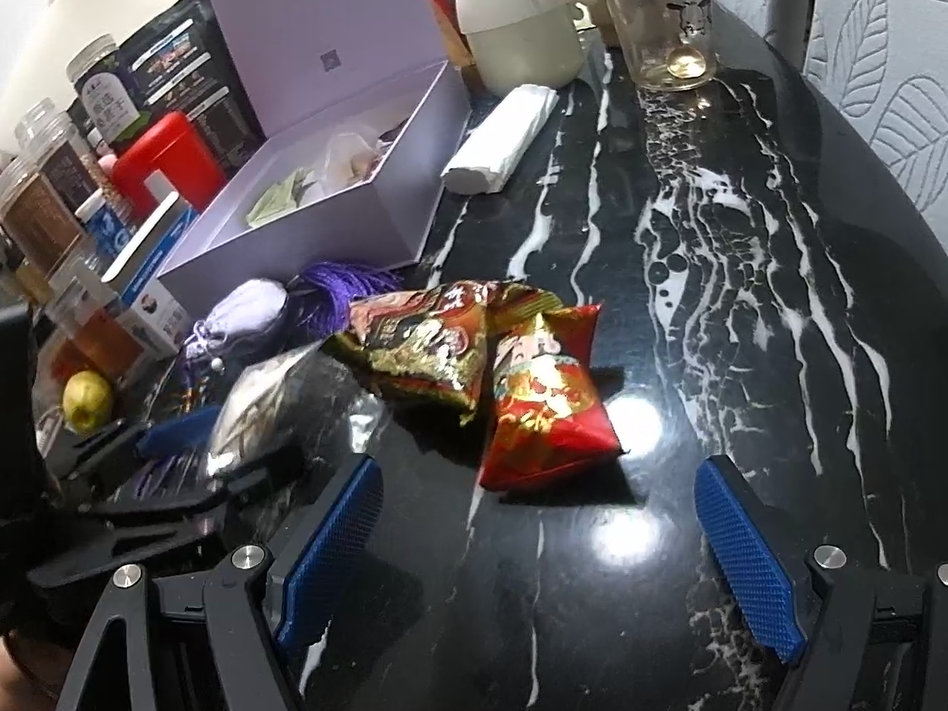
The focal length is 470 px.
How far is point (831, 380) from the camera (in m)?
0.144
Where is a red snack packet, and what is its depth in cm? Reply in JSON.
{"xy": [554, 429], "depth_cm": 13.2}
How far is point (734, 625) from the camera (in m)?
0.105
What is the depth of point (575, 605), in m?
0.123
